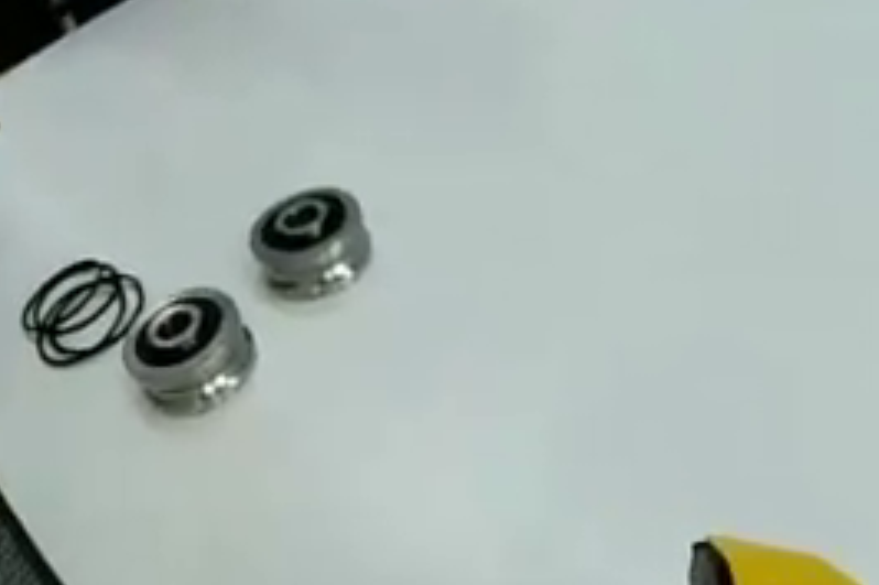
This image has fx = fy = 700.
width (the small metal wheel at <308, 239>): 38mm
